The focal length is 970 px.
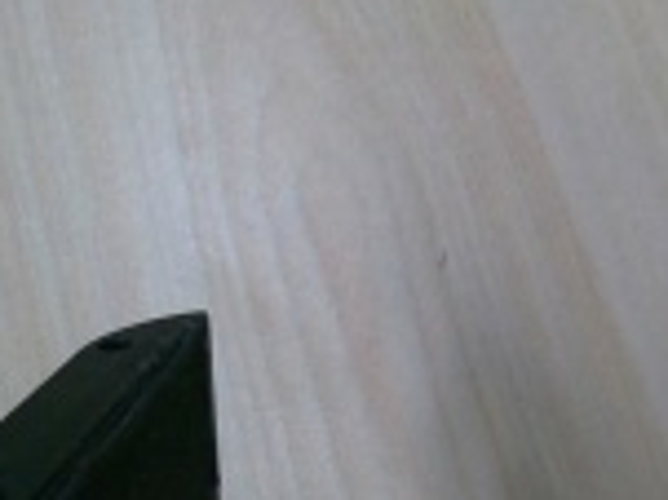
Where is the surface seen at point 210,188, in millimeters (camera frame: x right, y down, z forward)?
(-20, -10, 165)

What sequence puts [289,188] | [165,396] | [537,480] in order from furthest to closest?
1. [289,188]
2. [537,480]
3. [165,396]

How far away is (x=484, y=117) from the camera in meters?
0.153

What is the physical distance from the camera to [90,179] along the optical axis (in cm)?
17.2

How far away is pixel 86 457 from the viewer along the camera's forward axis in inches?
2.88

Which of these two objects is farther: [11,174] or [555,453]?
[11,174]

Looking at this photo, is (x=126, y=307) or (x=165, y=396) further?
(x=126, y=307)

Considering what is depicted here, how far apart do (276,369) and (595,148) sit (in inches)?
2.39

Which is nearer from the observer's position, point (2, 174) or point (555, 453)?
point (555, 453)

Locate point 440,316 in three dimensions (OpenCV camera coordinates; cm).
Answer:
(1.7, 1.0, 14.8)

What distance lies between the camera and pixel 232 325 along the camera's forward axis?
0.158 m

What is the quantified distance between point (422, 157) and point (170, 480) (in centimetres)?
8.1

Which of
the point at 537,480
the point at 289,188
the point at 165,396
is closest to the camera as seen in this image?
the point at 165,396

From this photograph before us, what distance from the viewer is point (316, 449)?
149mm

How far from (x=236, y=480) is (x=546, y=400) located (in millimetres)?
50

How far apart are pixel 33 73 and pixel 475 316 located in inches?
3.60

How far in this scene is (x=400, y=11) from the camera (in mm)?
161

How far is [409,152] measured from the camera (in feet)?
0.509

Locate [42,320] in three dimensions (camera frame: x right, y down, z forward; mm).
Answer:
(-48, 12, 169)

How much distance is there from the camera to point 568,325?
0.141 metres

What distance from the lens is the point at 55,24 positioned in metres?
0.181

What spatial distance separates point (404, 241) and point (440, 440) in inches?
1.25

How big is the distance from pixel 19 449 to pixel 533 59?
10.6cm
